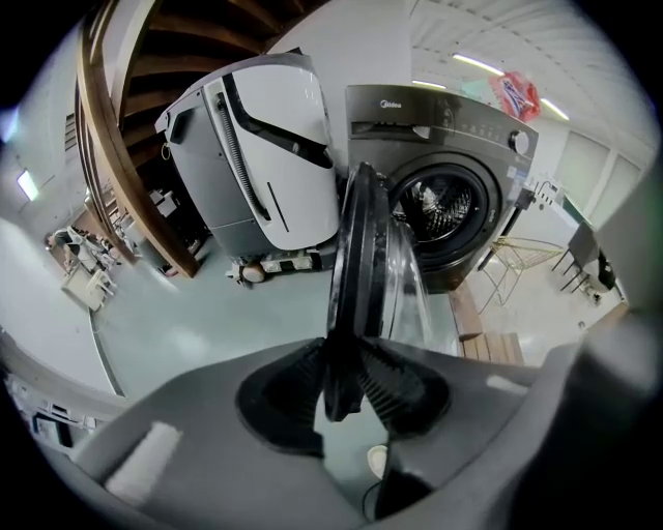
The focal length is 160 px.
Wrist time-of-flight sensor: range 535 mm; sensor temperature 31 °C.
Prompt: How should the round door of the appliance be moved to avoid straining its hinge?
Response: Swing it gently by its edge.

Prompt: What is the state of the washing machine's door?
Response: Open.

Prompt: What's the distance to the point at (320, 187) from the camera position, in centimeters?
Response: 61.6 centimeters

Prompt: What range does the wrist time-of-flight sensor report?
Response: The wrist time-of-flight sensor reports a range of 535 mm.

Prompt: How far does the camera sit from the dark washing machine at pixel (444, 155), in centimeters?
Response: 30.6 centimeters

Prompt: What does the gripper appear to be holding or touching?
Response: The gripper appears to be touching the edge of the washing machine's open door.

